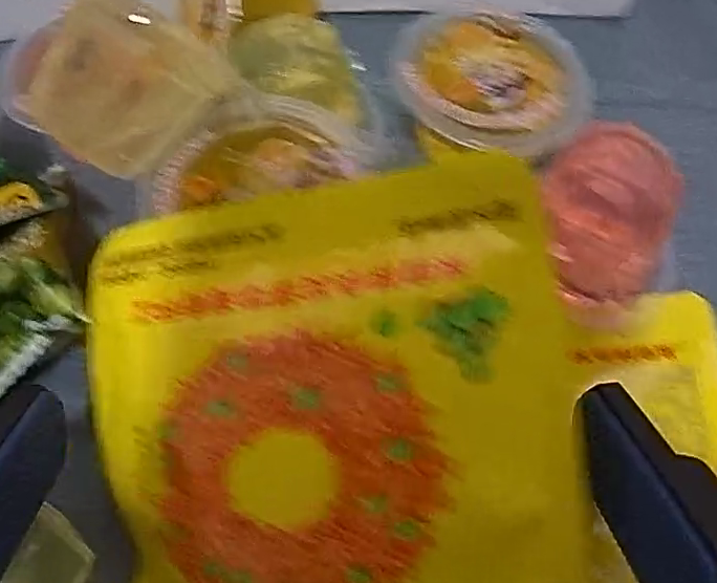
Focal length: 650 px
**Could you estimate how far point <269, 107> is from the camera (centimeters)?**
13.4

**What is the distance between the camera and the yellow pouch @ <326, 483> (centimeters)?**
9.4

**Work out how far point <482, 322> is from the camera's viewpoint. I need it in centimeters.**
9.8

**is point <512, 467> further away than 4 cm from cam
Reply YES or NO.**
YES

